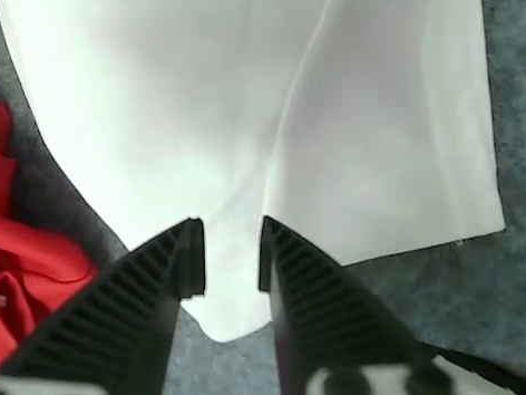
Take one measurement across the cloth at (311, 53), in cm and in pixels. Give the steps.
Physical span ≈ 16.8 cm
Edge pixels: (37, 123), (480, 11)
Apparent span = √((480 - 37)² + (123 - 11)²) = 457 px
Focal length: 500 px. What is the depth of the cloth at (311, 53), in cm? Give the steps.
Distance from the camera = focal length · physical span / apparent span = 500 · 16.8 / 457 = 18.4 cm
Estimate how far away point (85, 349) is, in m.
0.086
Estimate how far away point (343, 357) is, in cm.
8.2
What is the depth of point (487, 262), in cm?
19.6
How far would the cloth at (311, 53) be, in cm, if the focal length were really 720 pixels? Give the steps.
Distance from the camera = focal length · physical span / apparent span = 720 · 16.8 / 457 = 26.5 cm
